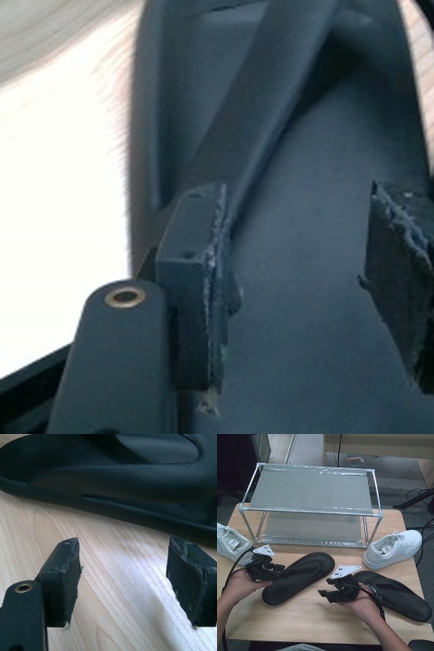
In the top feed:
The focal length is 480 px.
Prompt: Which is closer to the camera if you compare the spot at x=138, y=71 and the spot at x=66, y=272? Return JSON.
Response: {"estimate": "spot at x=66, y=272"}

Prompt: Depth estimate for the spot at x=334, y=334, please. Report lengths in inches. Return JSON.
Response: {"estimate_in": 6.4}

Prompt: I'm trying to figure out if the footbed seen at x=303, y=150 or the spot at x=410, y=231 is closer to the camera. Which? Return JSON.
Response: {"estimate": "spot at x=410, y=231"}

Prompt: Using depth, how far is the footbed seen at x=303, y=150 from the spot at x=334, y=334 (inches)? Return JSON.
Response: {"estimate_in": 2.8}

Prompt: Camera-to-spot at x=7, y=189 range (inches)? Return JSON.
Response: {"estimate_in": 6.6}

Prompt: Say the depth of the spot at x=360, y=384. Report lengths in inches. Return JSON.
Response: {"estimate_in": 6.2}

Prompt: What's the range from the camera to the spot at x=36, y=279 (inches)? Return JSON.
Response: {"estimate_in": 6.2}

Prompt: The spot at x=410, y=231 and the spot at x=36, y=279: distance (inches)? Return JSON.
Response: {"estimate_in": 4.8}

